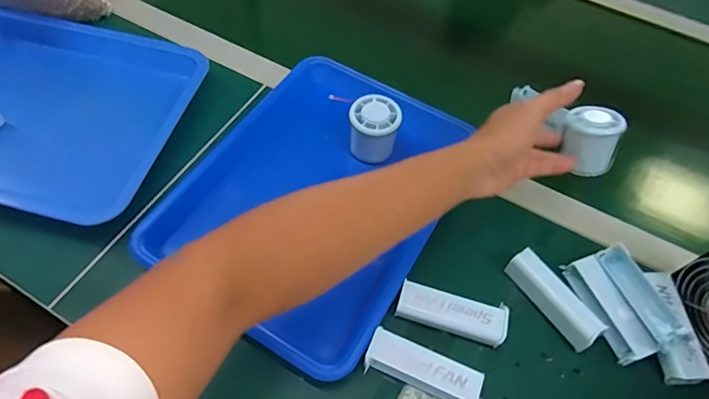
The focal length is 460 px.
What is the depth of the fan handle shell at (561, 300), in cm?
44.6
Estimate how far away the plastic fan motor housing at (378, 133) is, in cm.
52.5
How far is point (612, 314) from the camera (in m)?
0.434
